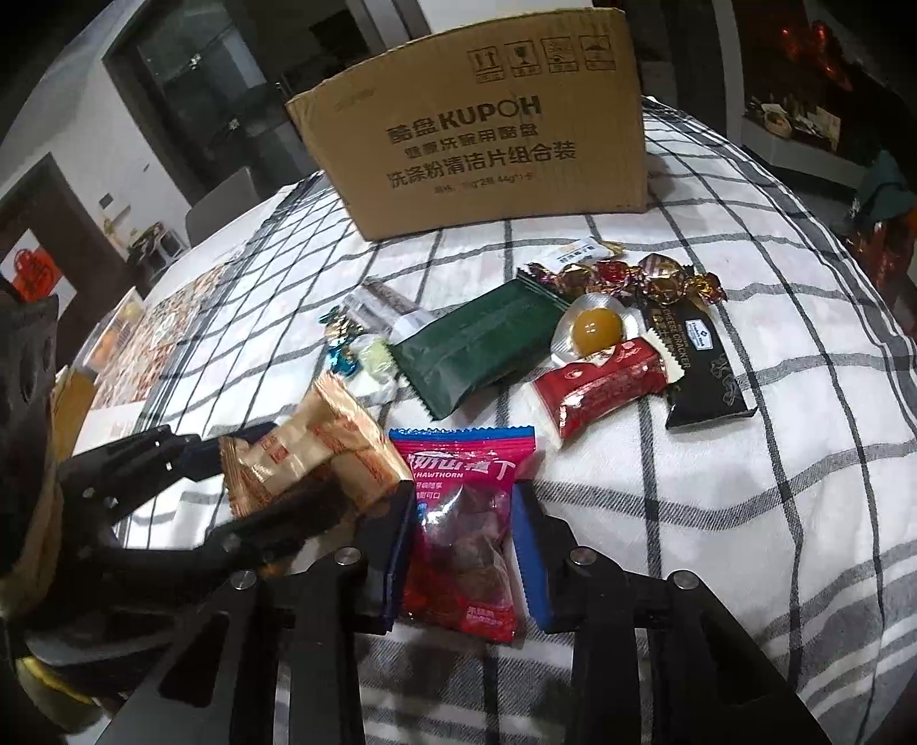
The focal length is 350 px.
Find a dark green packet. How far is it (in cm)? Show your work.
Pixel: (501, 332)
Edges: (411, 385), (561, 299)
Apparent size = sqrt((561 - 411)**2 + (385 - 299)**2) = 173 px
True size ~ 8.2 cm
Depth = focal length * true size / apparent size = 350 * 8.2 / 173 = 16.6 cm
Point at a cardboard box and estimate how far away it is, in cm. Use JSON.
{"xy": [504, 117], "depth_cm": 16.5}
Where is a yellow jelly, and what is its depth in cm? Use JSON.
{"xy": [596, 329], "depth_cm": 14.5}
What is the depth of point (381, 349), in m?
0.186
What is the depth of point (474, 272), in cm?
21.4
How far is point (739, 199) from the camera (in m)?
0.187
